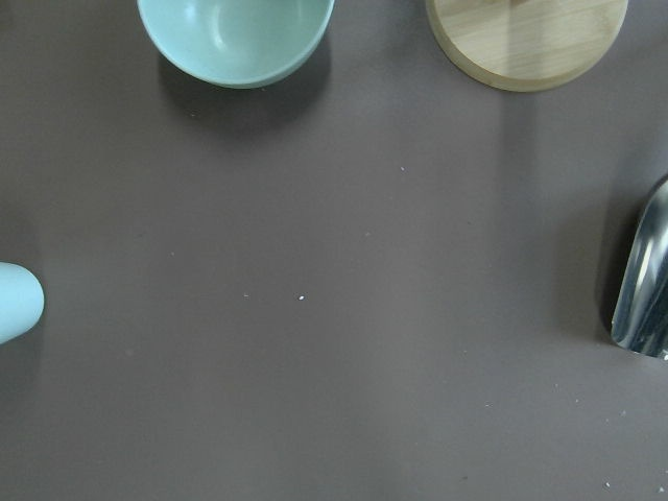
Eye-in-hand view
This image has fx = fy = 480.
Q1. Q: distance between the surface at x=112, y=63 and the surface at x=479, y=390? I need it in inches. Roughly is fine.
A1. Around 15 inches, point to point.

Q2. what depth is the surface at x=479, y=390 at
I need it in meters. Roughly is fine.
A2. The camera is 0.37 meters from the surface at x=479, y=390.

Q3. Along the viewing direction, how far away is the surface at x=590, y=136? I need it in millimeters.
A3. Depth: 364 millimeters.

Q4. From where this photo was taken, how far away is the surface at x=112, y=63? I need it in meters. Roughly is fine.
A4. Roughly 0.38 meters from the viewpoint.

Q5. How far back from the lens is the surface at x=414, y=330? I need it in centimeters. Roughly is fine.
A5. About 37 centimeters from the camera.

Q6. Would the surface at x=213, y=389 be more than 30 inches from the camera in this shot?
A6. no

